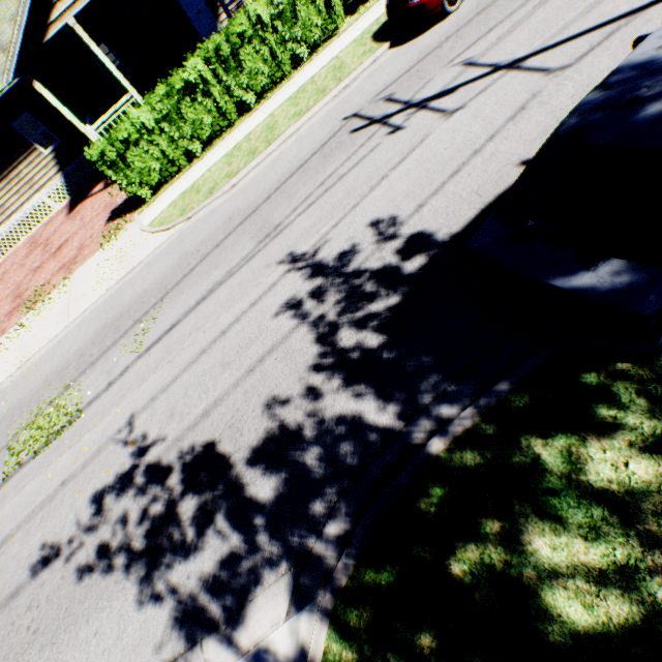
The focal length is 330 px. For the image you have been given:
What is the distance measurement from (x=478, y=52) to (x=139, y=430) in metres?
10.3

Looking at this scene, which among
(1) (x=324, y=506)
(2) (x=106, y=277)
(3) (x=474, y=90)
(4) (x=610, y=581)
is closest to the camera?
(4) (x=610, y=581)

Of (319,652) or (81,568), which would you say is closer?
(319,652)

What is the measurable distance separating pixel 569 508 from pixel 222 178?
10.6m

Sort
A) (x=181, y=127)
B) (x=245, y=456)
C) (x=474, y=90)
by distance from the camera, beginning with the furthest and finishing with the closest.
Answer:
(x=181, y=127) → (x=474, y=90) → (x=245, y=456)

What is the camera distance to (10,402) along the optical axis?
356 inches

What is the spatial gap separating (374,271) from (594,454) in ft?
11.7

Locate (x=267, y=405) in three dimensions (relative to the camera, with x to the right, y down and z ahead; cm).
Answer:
(-95, 112, 496)

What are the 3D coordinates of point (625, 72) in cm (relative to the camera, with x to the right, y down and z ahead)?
(260, -228, 292)

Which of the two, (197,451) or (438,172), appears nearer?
(197,451)

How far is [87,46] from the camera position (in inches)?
609

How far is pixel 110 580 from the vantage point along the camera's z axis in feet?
15.4

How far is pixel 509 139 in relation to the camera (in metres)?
5.42

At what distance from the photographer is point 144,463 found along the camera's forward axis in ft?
18.2

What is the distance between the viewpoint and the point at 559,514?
284 centimetres

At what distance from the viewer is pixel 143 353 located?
7.26 metres

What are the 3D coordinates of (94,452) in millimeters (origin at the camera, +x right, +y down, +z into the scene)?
(-4508, 2318, 6312)

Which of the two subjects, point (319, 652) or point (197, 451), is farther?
point (197, 451)

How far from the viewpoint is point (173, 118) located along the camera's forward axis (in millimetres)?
11070

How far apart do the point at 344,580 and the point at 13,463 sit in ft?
27.5

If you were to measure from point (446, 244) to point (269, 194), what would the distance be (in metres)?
5.07

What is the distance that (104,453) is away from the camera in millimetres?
6152

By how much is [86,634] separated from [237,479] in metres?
2.85
